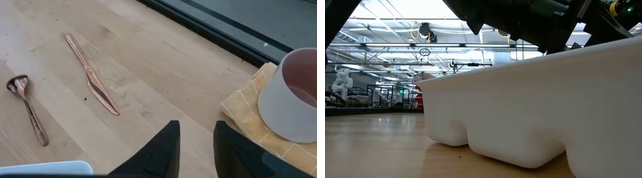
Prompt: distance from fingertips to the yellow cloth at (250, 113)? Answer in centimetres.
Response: 22.4 cm

